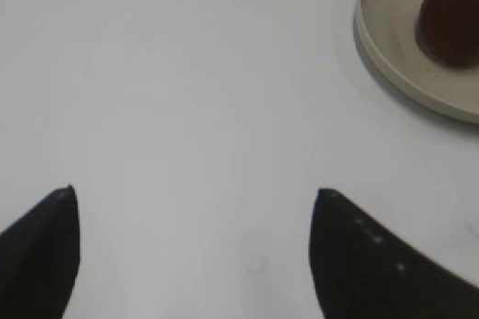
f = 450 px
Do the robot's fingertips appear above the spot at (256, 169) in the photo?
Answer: no
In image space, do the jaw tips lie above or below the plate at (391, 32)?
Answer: below
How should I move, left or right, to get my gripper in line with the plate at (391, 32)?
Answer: right
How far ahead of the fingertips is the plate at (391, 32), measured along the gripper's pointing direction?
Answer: 32.9 cm
